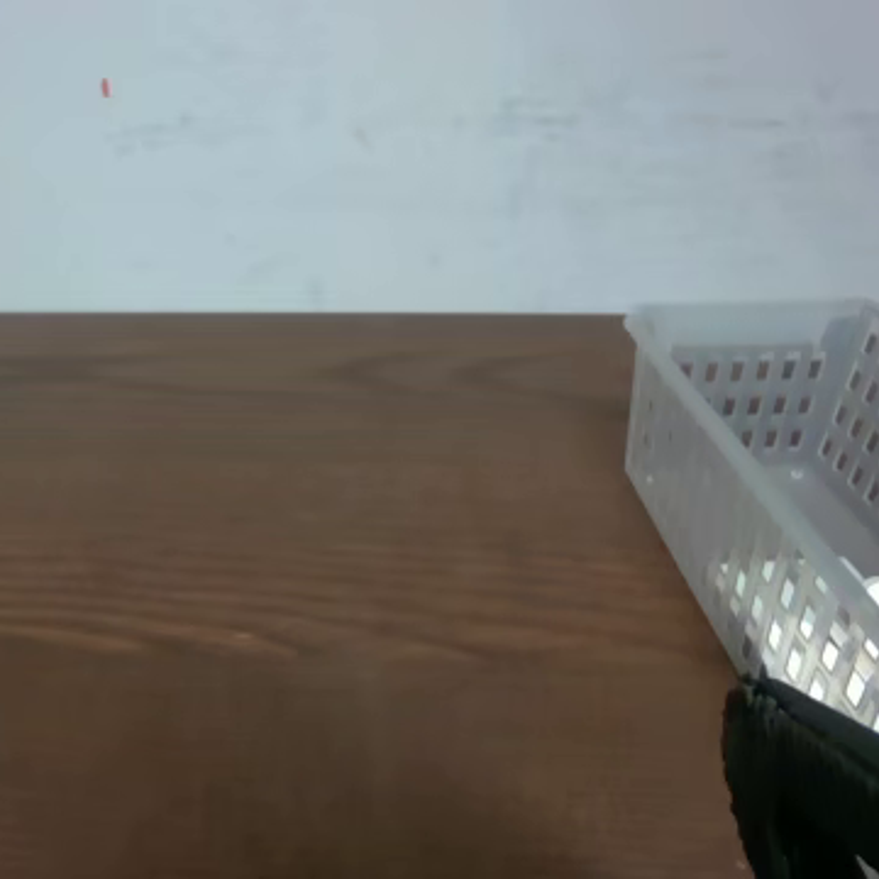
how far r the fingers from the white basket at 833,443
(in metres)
The separation between the fingertips and the white basket at 833,443 measures 0.404 metres.
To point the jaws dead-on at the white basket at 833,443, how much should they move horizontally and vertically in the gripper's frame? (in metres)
The alignment correction needed for the white basket at 833,443 in the end effector's frame is 0.254 metres right and 0.108 metres down.
